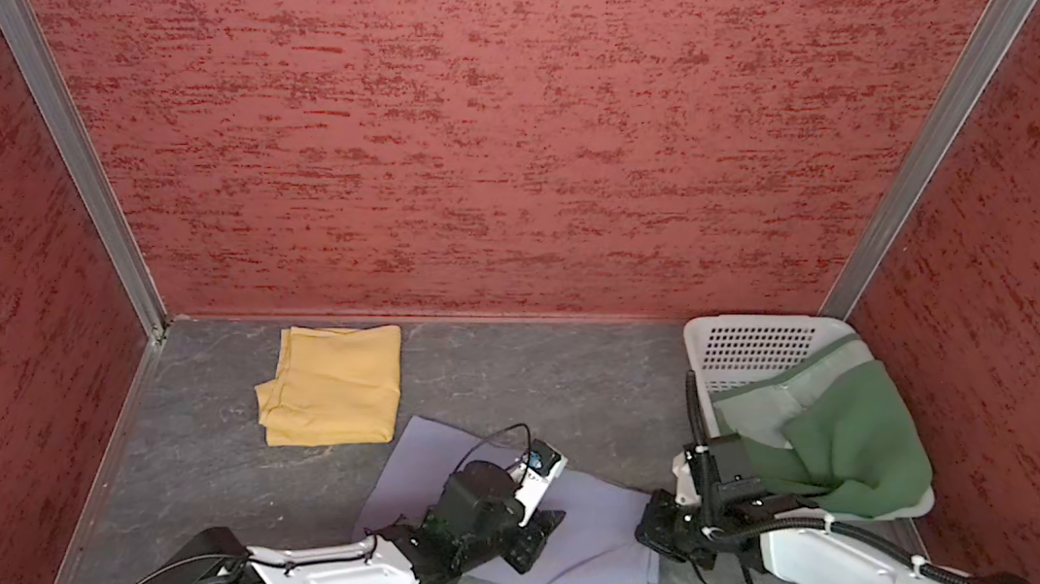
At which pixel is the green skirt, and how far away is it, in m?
(836, 421), 1.002 m
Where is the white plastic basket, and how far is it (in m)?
(721, 352), 1.144 m
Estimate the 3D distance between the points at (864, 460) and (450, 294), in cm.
69.1
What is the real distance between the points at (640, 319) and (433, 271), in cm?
39.3
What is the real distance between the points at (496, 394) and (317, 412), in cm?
28.8
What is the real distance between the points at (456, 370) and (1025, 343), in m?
0.768
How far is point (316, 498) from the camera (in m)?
1.021
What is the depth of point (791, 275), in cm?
121.5
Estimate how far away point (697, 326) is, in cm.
111.0
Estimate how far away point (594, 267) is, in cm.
118.9
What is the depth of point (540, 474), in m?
0.768
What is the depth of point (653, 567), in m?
0.878
